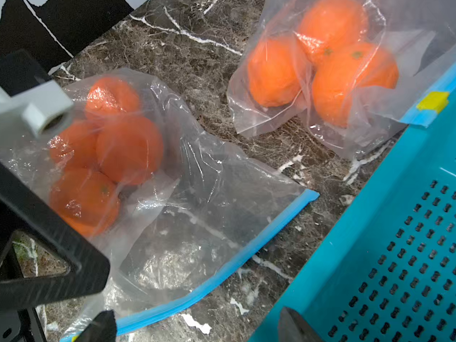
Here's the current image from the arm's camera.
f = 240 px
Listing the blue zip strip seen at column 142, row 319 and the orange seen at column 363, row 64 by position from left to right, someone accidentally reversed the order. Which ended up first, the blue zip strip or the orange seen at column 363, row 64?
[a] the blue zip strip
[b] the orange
b
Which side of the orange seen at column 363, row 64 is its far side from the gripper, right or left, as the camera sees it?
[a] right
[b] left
a
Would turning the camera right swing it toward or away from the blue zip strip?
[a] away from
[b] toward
a
